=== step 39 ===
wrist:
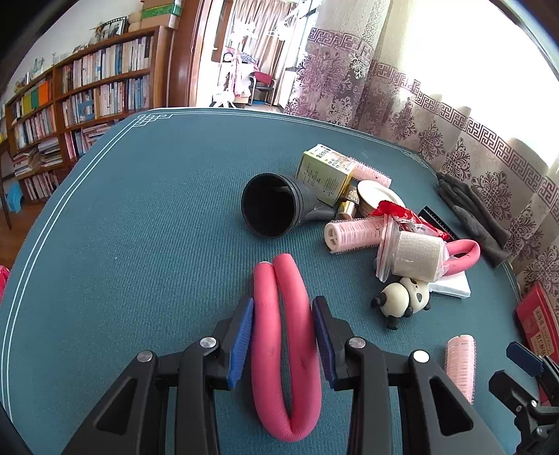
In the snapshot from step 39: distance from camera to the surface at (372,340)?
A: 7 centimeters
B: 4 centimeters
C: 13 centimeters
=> C
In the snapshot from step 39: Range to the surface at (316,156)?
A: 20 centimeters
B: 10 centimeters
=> A
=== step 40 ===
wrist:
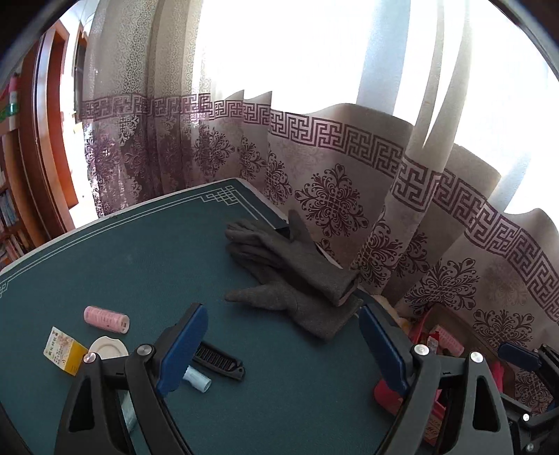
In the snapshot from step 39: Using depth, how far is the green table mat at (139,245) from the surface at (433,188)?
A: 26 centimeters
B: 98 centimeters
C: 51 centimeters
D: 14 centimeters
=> C
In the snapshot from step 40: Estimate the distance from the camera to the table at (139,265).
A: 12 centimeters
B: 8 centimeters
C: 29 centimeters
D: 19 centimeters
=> C
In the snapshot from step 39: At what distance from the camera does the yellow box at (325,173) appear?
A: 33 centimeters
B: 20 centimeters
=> B
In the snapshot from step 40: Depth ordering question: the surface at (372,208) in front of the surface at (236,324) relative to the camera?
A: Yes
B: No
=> B
